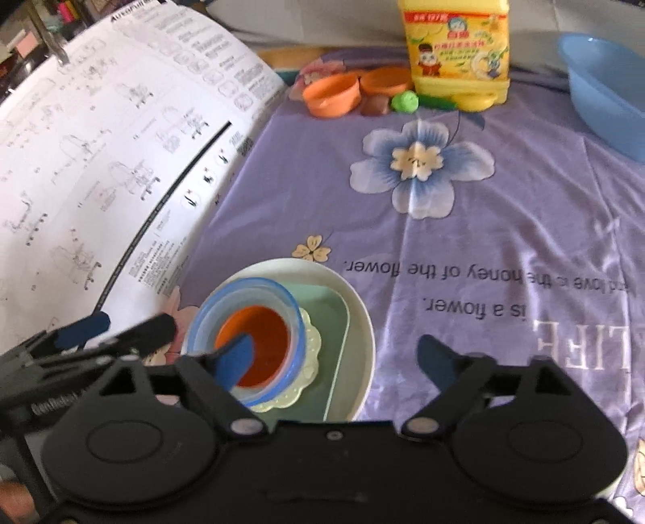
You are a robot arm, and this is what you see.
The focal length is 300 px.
The distance between the lens and the spot at pixel column 496, row 87 is 33 cm.
Seen from the camera, the spot at pixel column 443, row 237 lies at a depth of 27 cm.
Checking the spot at pixel column 270, row 354 against the spot at pixel column 396, row 82, the farther from the camera turns out to be the spot at pixel column 396, row 82.
Measured in 3D, the distance from the spot at pixel column 443, row 237 to the spot at pixel column 158, row 290 is 36 cm.
The camera's distance to the spot at pixel column 245, row 228 comes out to 35 cm.
Looking through the camera, the spot at pixel column 158, row 290 is about 36 cm away.
Looking through the camera, the spot at pixel column 305, row 201 is about 34 cm away.
